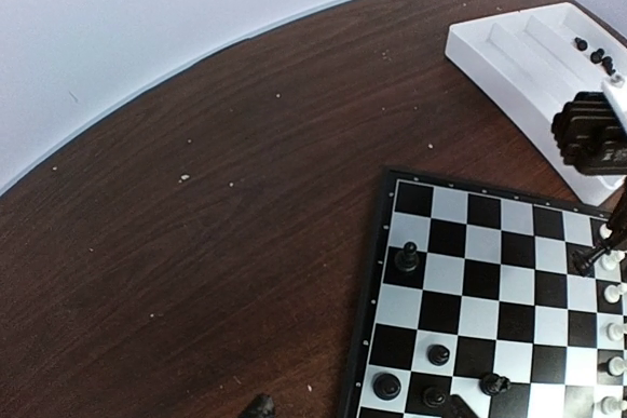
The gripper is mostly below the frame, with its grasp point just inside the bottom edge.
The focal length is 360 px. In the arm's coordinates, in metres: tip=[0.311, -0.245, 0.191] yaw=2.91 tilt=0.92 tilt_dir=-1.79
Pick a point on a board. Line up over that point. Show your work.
Board: at (494, 292)
Spot straight below the gripper: (361, 407)
Offset right in the picture ≈ 0.106 m
Offset up in the picture ≈ 0.086 m
Picture right, in the arm's axes = (cos(yaw), sin(yaw)) = (cos(2.91), sin(2.91)) = (-0.973, 0.230)
Picture up, in the arm's axes = (-sin(yaw), cos(yaw)) = (-0.230, -0.973)
Move = offset right × picture right + offset up × picture up = 0.106 × (-0.973, 0.230) + 0.086 × (-0.230, -0.973) = (-0.123, -0.059) m
Target = tip + move = (0.311, -0.245) + (-0.123, -0.059) = (0.188, -0.304) m
Length of the move = √((-0.123)² + (-0.059)²) = 0.136 m
Lined up already (within 0.02 m)? 0.136 ≥ 0.02, so no
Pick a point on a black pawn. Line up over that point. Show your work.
Black pawn: at (386, 386)
Spot straight below the gripper: (361, 407)
Offset right in the picture ≈ 0.018 m
Offset up in the picture ≈ 0.016 m
Picture right, in the arm's axes = (cos(yaw), sin(yaw)) = (cos(2.91), sin(2.91)) = (-0.973, 0.230)
Picture up, in the arm's axes = (-sin(yaw), cos(yaw)) = (-0.230, -0.973)
Move = offset right × picture right + offset up × picture up = 0.018 × (-0.973, 0.230) + 0.016 × (-0.230, -0.973) = (-0.021, -0.011) m
Target = tip + move = (0.311, -0.245) + (-0.021, -0.011) = (0.290, -0.256) m
Length of the move = √((-0.021)² + (-0.011)²) = 0.024 m
Lined up already (within 0.02 m)? 0.024 ≥ 0.02, so no
